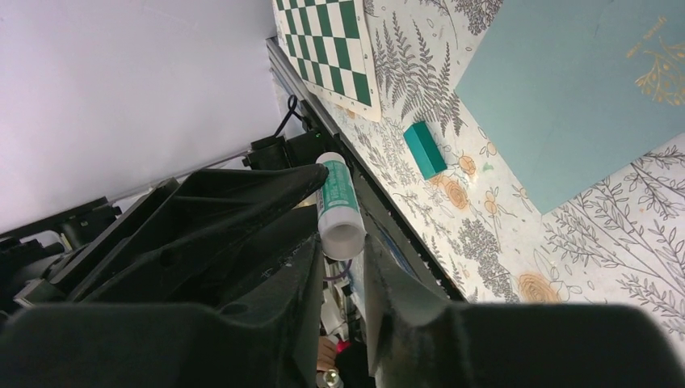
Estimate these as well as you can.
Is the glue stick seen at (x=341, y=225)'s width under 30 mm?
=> yep
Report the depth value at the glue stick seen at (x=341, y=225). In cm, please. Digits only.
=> 14.1
